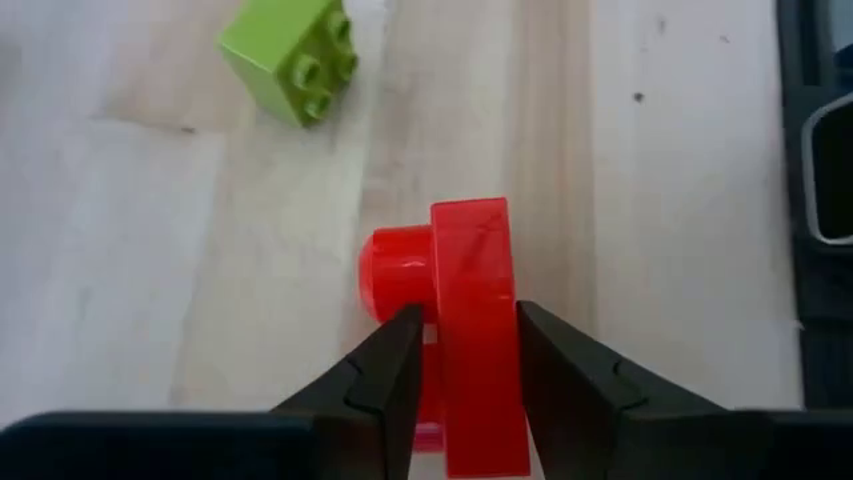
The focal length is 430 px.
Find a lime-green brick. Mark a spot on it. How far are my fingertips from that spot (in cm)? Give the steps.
Where the fingertips would meet: pixel (470, 320), depth ≈ 11.0 cm
Lime-green brick: pixel (285, 42), depth ≈ 10.7 cm
Ahead = object depth - fingertip depth = 10.7 - 11.0 = -0.3 cm
Right of the fingertips ≈ -4.6 cm
Down from the fingertips ≈ -6.9 cm
Distance = sqrt(ahead^2 + right^2 + down^2) = sqrt((-0.3)^2 + (-4.6)^2 + (-6.9)^2) = 8.3 cm
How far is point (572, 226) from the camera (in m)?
0.12
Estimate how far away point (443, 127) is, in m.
0.12
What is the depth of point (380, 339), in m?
0.08
